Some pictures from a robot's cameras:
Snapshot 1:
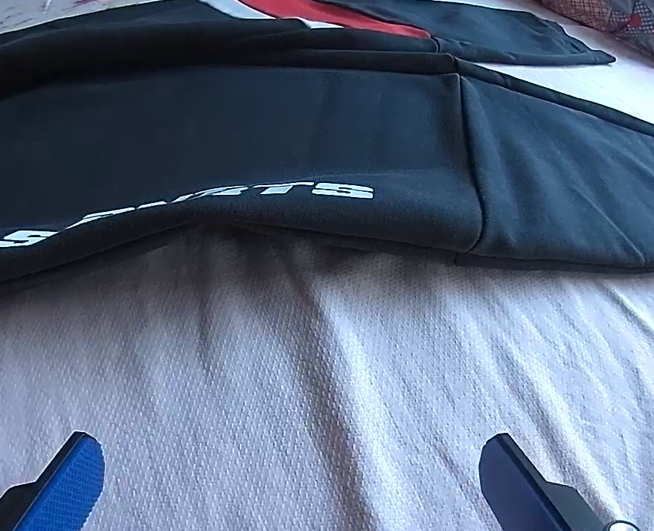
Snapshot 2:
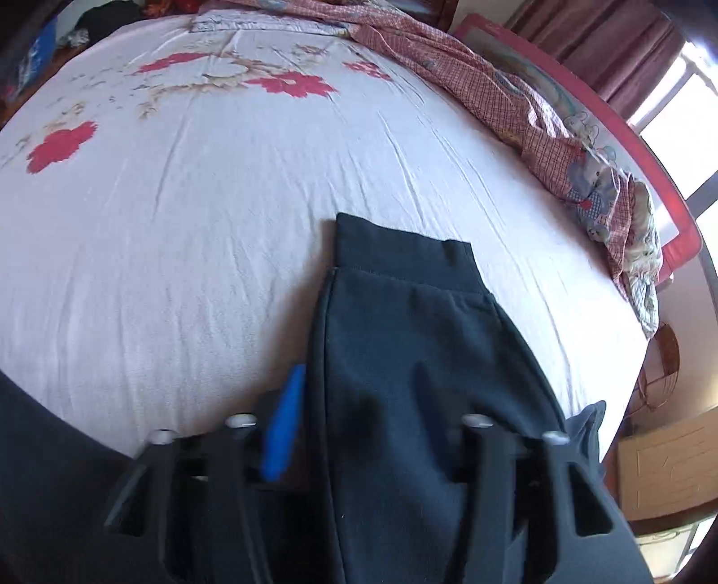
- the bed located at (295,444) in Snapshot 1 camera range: 5.1 inches
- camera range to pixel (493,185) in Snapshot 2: 12.5 inches
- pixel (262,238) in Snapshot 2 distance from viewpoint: 6.1 inches
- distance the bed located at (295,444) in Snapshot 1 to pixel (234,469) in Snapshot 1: 0.8 inches
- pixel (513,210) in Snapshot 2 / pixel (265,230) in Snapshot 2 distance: 12.0 inches
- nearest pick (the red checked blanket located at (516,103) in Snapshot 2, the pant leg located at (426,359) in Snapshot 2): the pant leg
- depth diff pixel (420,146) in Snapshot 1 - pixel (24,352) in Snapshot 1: 3.6 inches
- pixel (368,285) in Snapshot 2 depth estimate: 6.3 inches
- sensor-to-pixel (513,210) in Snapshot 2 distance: 12.1 inches
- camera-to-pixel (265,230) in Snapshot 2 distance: 6.3 inches
